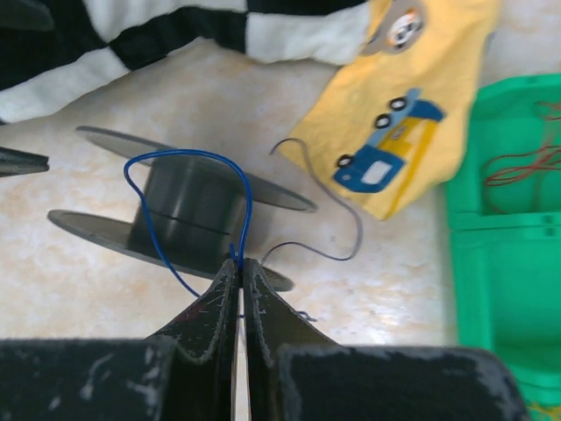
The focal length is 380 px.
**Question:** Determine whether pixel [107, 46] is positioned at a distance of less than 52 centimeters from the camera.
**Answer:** Yes.

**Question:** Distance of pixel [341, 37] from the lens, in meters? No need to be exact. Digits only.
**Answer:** 0.36

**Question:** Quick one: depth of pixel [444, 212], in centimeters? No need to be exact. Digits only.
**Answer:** 39

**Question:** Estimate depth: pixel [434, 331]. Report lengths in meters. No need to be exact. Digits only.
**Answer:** 0.38

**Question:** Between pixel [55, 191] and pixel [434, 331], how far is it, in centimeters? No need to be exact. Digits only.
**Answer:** 44

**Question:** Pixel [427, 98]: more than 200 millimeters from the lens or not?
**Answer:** Yes.

